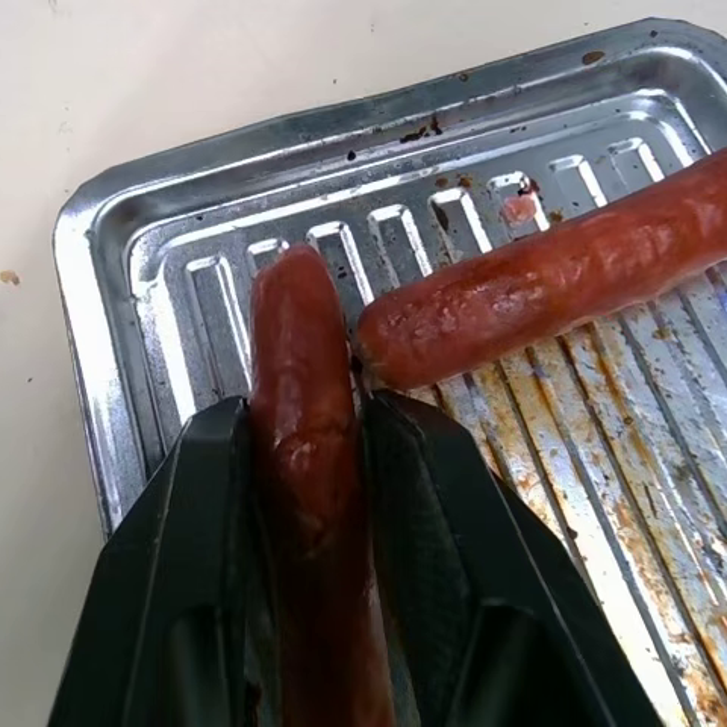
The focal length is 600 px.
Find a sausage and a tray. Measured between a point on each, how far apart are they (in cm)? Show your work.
Sausage: at (480, 309), depth: about 9.7 cm
Tray: at (629, 427), depth: about 10.5 cm
Difference across the image: about 3.5 cm
Depth difference = 10.5 - 9.7 = 0.8 cm
Straight-line distance = sqrt(difference across the image^2 + depth difference^2) = sqrt(3.5^2 + 0.8^2) = 3.6 cm
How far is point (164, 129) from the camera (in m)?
0.129
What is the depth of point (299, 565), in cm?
8.2
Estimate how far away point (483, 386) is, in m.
0.107
